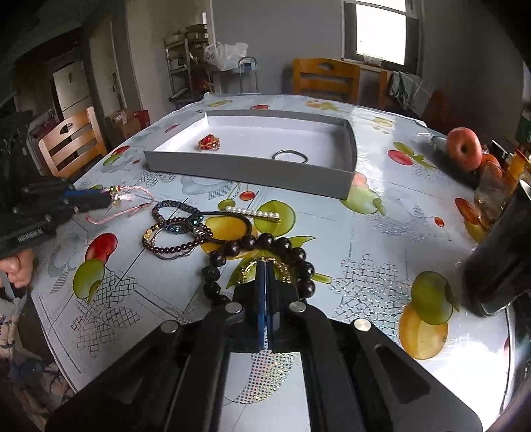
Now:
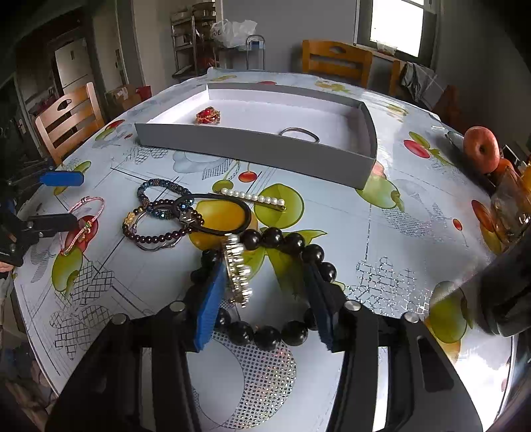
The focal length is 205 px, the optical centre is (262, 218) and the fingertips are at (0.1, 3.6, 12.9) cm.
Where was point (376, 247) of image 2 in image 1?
[359, 246]
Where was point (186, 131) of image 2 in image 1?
[191, 158]
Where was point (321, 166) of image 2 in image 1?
[309, 183]
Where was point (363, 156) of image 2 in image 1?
[344, 171]
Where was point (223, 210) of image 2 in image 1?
[228, 224]
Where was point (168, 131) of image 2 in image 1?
[175, 158]
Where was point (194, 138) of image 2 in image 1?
[198, 164]
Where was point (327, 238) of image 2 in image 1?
[315, 242]
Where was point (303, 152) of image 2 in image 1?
[293, 172]
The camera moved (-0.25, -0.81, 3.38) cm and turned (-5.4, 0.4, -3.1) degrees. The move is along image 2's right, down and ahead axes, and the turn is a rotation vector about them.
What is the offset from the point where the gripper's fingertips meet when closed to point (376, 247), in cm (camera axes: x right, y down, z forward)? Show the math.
Same point in image 1: (359, 246)
Lens distortion: too large to triangulate
Estimated depth ≈ 14.2 cm
Right of the camera ≈ 8.9 cm
Down from the camera ≈ 2.3 cm
Offset = (right, down, depth) − fingertips = (8.9, 2.3, 14.2) − (0.1, 3.6, 12.9) = (8.8, -1.3, 1.3) cm
Between the fingers? no
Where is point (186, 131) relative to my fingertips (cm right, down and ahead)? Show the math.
Same point in image 1: (191, 158)
Lens distortion: too large to triangulate
Estimated depth ≈ 20.0 cm
Right of the camera ≈ -8.4 cm
Down from the camera ≈ -9.5 cm
Offset = (right, down, depth) − fingertips = (-8.4, -9.5, 20.0) − (0.1, 3.6, 12.9) = (-8.5, -13.1, 7.1) cm
Between the fingers? no
